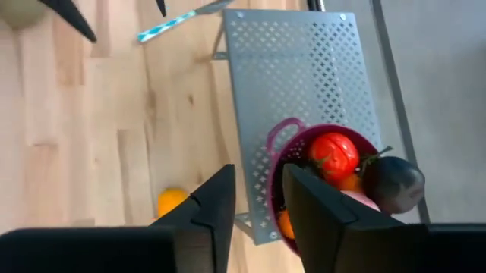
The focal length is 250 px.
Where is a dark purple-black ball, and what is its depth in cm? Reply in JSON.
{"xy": [392, 184], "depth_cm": 23.6}
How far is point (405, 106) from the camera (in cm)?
165.2
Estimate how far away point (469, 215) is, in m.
1.64
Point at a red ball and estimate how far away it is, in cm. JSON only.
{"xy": [333, 154], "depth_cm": 26.3}
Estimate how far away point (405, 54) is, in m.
1.73
